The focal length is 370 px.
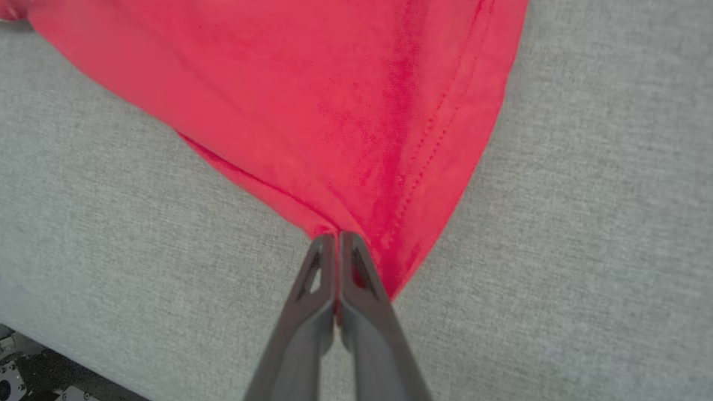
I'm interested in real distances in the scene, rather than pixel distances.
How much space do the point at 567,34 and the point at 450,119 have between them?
0.06 m

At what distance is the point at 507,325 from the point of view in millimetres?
141

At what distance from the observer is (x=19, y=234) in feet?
0.64

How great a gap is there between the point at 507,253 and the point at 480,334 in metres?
0.03

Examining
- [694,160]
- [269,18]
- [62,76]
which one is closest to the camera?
[694,160]

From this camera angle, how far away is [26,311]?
7.45 inches

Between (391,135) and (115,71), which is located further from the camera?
(115,71)

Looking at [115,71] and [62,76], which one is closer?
[115,71]

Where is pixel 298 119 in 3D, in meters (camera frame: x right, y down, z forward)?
(-0.026, -0.036, 0.165)

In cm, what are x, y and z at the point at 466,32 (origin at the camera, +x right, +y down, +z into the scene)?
(4.3, -6.7, 15.3)

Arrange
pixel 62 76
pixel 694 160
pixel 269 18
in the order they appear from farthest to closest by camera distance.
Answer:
pixel 62 76
pixel 269 18
pixel 694 160

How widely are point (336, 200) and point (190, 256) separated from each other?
7.9 centimetres

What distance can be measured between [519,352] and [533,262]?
0.03m

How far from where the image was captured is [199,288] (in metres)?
0.17

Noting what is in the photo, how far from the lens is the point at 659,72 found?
148 millimetres

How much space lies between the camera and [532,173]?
0.15m

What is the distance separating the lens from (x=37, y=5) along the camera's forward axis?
193mm

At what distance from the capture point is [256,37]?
0.570 ft

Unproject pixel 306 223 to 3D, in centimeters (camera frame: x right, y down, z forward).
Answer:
(-2.1, 1.0, 15.0)

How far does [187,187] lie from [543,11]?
6.90 inches

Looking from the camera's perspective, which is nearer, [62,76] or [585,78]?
[585,78]

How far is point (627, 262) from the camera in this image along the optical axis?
0.14 m

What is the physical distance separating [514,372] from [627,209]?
2.83 inches
